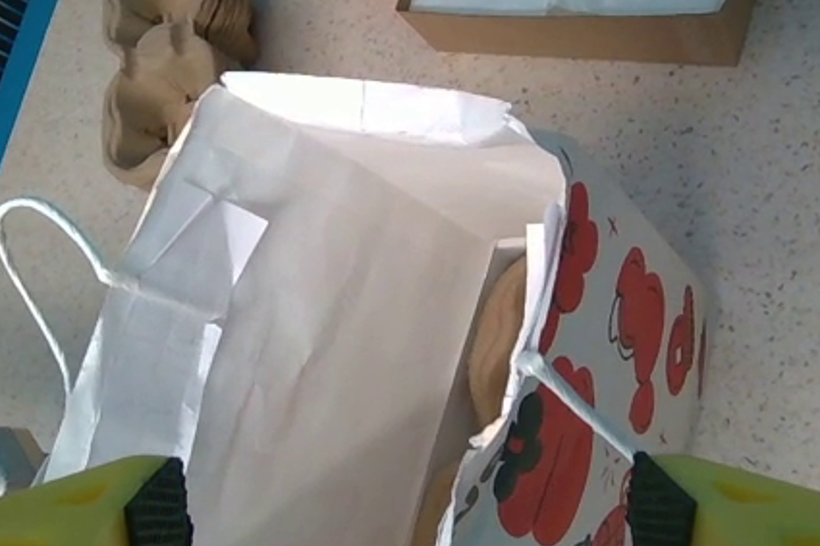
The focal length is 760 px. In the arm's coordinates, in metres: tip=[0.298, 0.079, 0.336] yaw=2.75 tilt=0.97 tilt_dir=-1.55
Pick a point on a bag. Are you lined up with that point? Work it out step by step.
Bag: pixel (328, 230)
Spot straight below the gripper: (753, 516)
Offset right in the picture ≈ -0.122 m
Offset up in the picture ≈ 0.110 m
Picture right, in the arm's axes = (cos(yaw), sin(yaw)) = (cos(2.75), sin(2.75)) = (-0.924, 0.382)
Picture up, in the arm's axes = (-sin(yaw), cos(yaw)) = (-0.382, -0.924)
Move = offset right * picture right + offset up * picture up = -0.122 * (-0.924, 0.382) + 0.110 * (-0.382, -0.924) = (0.071, -0.148) m
New position = tip + move = (0.298, 0.079) + (0.071, -0.148) = (0.369, -0.069) m
Distance to move = sqrt(0.071^2 + (-0.148)^2) = 0.164 m
Lined up (within 0.02 m)? 0.164 >= 0.02, so no
